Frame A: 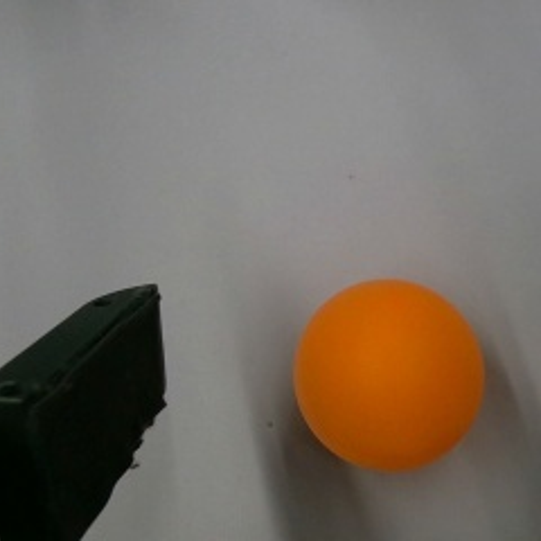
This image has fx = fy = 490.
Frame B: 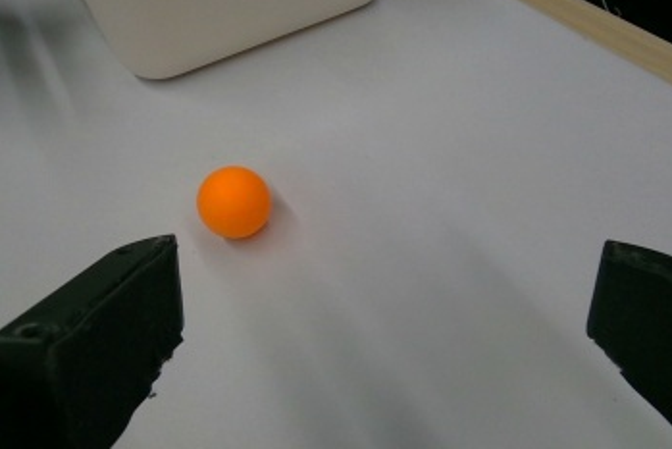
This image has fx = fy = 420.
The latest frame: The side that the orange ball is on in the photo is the left.
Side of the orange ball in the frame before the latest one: right.
